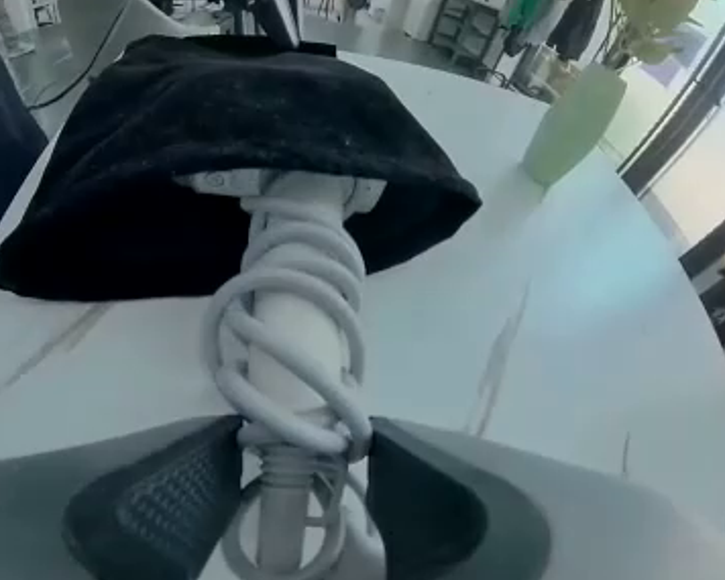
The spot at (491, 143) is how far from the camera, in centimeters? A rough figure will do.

That's 31 cm.

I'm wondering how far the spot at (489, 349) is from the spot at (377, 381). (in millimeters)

My estimate is 71 mm.

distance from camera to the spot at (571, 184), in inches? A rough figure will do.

I'd estimate 13 in.

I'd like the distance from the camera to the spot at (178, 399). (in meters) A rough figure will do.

Maybe 0.11 m.

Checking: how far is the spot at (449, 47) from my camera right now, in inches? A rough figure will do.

Close to 122 in.

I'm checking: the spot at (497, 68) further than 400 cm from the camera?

No

